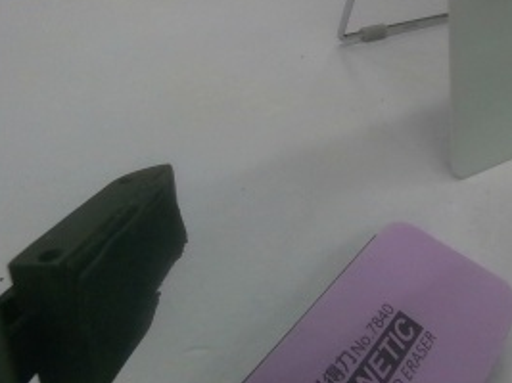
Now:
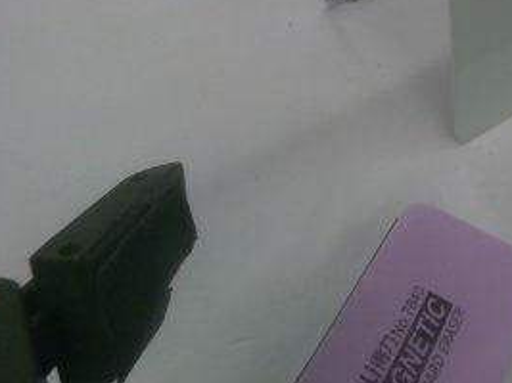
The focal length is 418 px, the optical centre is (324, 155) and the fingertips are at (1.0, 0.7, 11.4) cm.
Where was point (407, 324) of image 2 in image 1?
[370, 342]
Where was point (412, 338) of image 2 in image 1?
[373, 358]
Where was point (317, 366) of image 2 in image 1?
[263, 375]
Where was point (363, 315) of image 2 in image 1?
[323, 326]
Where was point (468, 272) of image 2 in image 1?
[445, 296]
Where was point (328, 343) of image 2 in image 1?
[280, 352]
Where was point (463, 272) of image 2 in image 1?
[438, 296]
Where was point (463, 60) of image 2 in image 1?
[461, 91]
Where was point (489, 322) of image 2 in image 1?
[462, 352]
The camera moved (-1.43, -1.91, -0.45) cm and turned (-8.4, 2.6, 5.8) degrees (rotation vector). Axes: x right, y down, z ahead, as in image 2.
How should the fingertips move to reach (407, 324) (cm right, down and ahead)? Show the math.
Same point in image 1: (370, 342)
Lens distortion: small
With the camera's turn undone = (370, 342) rotated by (8.4, -2.6, -5.8) degrees = (364, 268)
Shift in y = 268 - 324 = -56 px
Pixels from centre = 268 - 155 = 113 px
Depth = (focal length · move down - pixels from centre · move ahead) / shift = (418 · (-1.91) - 113 · (-0.45)) / (-56) = (-798.38 - (-50.85)) / (-56) = -747.53 / (-56) = 13.3 cm
Right of the camera = (x - centre x) · depth / focal length = (407 - 324) · 13.3 / 418 = 2.6 cm
Down from the camera = (y - centre y) · depth / focal length = (324 - 155) · 13.3 / 418 = 5.4 cm
Offset = (right, down, depth) - fingertips = (2.6, 5.4, 13.3) - (1.0, 0.7, 11.4) = (1.6, 4.7, 1.9) cm
If I closed now, would that point be between the fingertips? no
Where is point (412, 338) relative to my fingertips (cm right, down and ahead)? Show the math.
Same point in image 1: (373, 358)
Lens distortion: small
With the camera's turn undone = (373, 358) rotated by (8.4, -2.6, -5.8) degrees = (368, 282)
Shift in y = 282 - 338 = -56 px
Pixels from centre = 282 - 155 = 127 px
Depth = (focal length · move down - pixels from centre · move ahead) / shift = (418 · (-1.91) - 127 · (-0.45)) / (-56) = (-798.38 - (-57.15)) / (-56) = -741.23 / (-56) = 13.2 cm
Right of the camera = (x - centre x) · depth / focal length = (412 - 324) · 13.2 / 418 = 2.8 cm
Down from the camera = (y - centre y) · depth / focal length = (338 - 155) · 13.2 / 418 = 5.8 cm
Offset = (right, down, depth) - fingertips = (2.8, 5.8, 13.2) - (1.0, 0.7, 11.4) = (1.8, 5.1, 1.8) cm
If I closed now, would that point be between the fingertips? no
